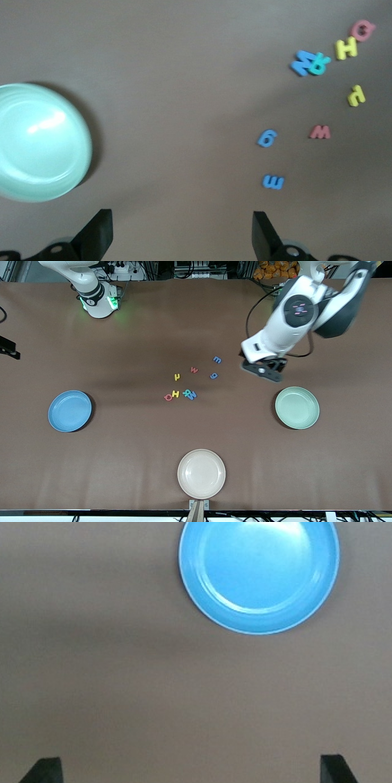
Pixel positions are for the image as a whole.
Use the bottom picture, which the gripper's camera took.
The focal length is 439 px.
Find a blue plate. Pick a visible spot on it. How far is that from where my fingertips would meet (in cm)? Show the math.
Where the fingertips would meet: pixel (192, 762), depth ≈ 16.4 cm
Blue plate: pixel (260, 554), depth ≈ 56.0 cm
Forward = object depth - fingertip depth = 56.0 - 16.4 = 39.6 cm
Right of the fingertips ≈ 6.0 cm
Down from the fingertips ≈ -12.2 cm
Total distance = √(forward² + right² + down²) = √(39.6² + 6.0² + (-12.2)²) = 41.9 cm
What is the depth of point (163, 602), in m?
0.58
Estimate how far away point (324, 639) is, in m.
0.58
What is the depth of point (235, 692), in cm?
60.2
